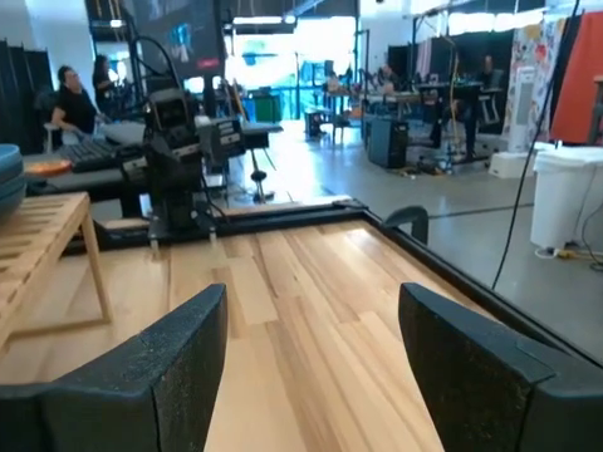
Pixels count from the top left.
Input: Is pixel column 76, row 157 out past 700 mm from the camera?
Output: yep
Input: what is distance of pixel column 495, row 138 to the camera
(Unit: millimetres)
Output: Somewhere near 5210 mm.
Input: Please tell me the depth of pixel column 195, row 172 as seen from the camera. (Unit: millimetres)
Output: Maybe 606 mm.
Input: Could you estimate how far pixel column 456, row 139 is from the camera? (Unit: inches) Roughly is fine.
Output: Estimated at 197 in.
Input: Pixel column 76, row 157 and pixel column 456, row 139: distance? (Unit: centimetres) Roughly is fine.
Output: Looks like 468 cm.
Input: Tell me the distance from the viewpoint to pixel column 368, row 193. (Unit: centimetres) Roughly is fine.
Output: Around 411 cm.
